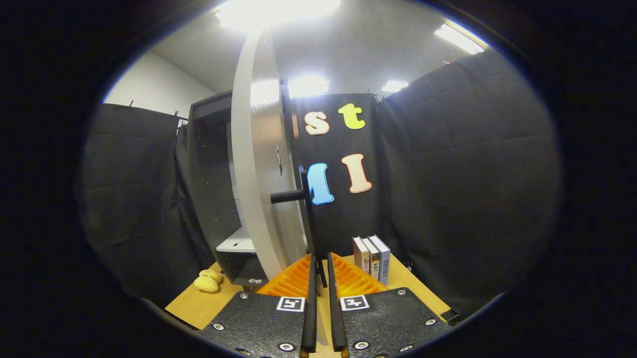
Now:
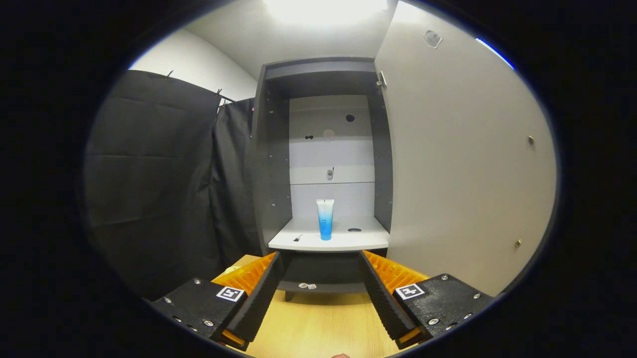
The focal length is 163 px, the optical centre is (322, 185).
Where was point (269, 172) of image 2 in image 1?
[210, 193]
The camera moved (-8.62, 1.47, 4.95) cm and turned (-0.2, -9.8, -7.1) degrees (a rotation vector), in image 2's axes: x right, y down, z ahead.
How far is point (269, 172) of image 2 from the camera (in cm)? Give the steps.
In image 1: (210, 193)
Lens distortion: too large to triangulate
Estimated depth ≈ 24.5 cm
